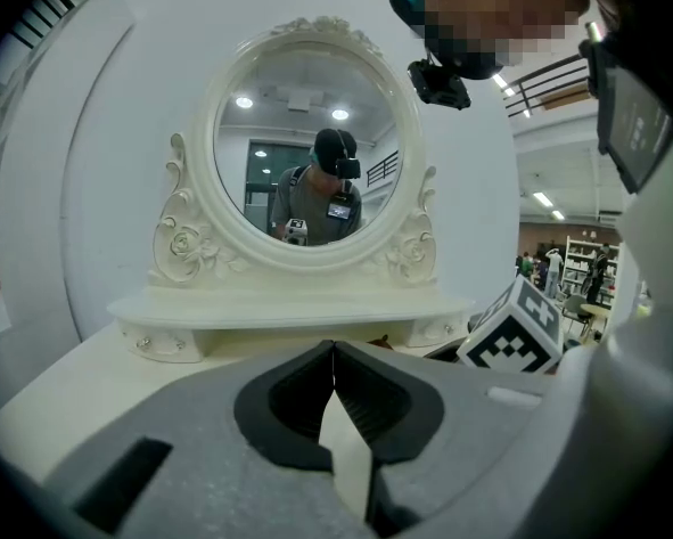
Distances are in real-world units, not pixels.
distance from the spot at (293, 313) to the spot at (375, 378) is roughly 232 mm
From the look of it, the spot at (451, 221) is 479 mm from the camera.
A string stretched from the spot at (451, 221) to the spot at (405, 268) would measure 249 mm.
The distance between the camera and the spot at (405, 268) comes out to 417 mm.
